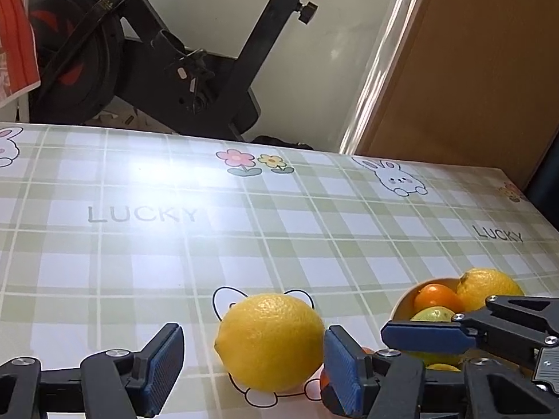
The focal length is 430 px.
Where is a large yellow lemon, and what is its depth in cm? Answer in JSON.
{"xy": [271, 335], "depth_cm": 21.3}
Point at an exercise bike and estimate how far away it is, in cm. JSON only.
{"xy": [197, 93], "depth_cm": 102.6}
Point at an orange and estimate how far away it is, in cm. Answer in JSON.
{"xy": [436, 294], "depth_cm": 29.1}
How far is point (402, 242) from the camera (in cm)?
39.5
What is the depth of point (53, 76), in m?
1.049
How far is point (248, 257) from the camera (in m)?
0.328
